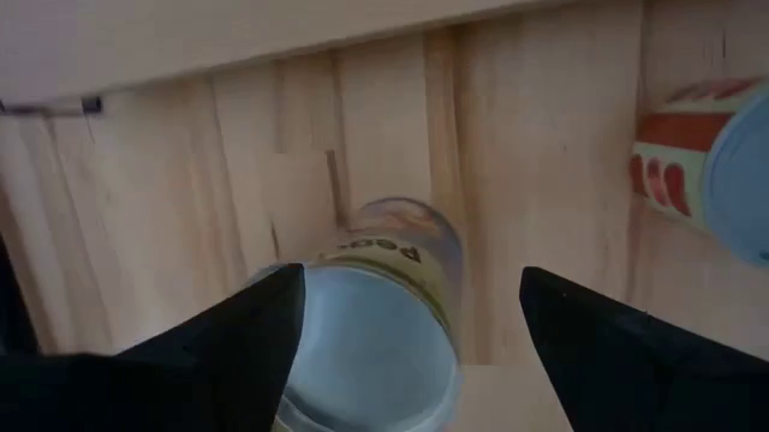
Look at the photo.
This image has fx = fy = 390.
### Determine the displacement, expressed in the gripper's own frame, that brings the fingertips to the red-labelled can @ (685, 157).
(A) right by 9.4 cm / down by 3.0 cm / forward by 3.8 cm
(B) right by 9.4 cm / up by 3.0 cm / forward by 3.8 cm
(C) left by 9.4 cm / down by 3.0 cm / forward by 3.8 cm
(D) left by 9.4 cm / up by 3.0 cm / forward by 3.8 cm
(B) right by 9.4 cm / up by 3.0 cm / forward by 3.8 cm

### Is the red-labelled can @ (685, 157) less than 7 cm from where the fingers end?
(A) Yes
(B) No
(B) No

